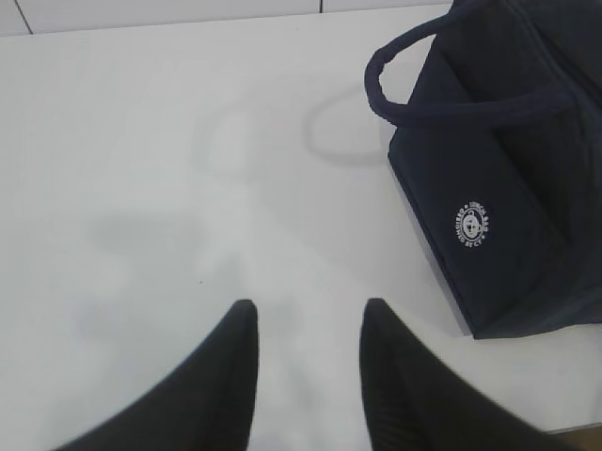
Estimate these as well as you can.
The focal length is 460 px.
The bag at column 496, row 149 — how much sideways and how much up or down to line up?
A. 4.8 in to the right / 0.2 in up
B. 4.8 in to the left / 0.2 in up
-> A.
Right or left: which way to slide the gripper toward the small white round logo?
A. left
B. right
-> B.
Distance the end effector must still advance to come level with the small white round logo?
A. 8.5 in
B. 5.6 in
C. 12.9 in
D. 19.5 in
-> A.
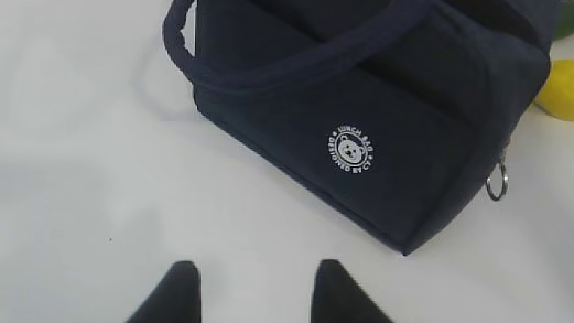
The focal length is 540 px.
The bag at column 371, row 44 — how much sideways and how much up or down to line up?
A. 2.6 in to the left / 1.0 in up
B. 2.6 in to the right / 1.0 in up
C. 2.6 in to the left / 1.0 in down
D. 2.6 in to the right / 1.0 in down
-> B.
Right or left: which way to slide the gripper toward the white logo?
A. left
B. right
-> B.
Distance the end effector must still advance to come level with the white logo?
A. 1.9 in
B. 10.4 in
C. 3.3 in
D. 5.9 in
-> B.
